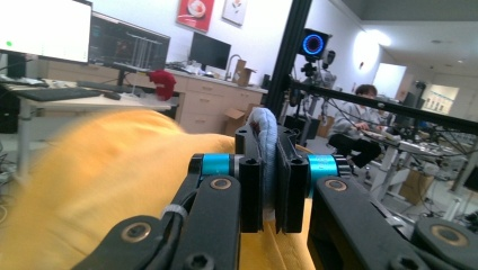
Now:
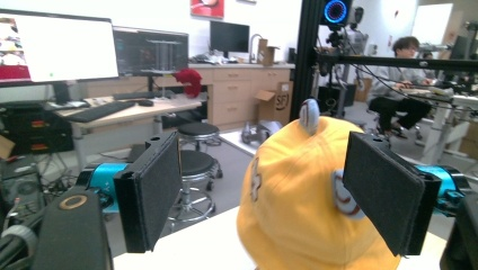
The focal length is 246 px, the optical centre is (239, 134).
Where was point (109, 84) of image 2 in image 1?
[75, 71]
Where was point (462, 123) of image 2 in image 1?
[404, 169]
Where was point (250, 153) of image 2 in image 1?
hidden
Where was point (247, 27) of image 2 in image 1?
[229, 46]
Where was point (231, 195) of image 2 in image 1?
hidden
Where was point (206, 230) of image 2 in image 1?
hidden
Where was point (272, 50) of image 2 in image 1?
[248, 72]
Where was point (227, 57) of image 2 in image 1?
[204, 70]
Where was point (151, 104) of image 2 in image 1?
[118, 97]
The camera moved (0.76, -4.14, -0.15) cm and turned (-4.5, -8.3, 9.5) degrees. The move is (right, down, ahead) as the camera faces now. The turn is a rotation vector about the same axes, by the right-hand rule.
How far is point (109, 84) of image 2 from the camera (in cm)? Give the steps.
Match in image 1: (75, 71)
Lens distortion: small
With the camera's turn undone = (75, 71) rotated by (4.5, 8.3, -9.5) degrees = (111, 80)
Parallax in y = 80 - 84 = -4 px, too small to triangulate
Depth by eye ≈ 226.4 cm
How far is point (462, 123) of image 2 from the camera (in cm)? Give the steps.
Match in image 1: (404, 169)
Lens distortion: small
With the camera's turn undone = (404, 169) rotated by (4.5, 8.3, -9.5) degrees = (463, 119)
Parallax in y = 119 - 123 = -4 px, too small to triangulate
Depth by eye ≈ 259.5 cm
